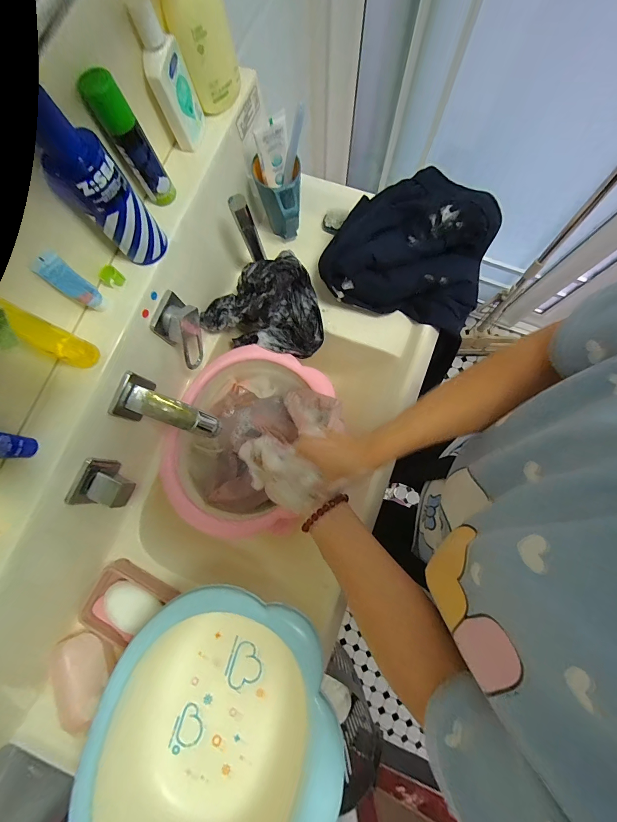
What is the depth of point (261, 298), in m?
0.482
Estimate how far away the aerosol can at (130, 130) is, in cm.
35.8
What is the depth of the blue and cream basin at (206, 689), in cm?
40.1
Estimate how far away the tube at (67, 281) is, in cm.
35.6
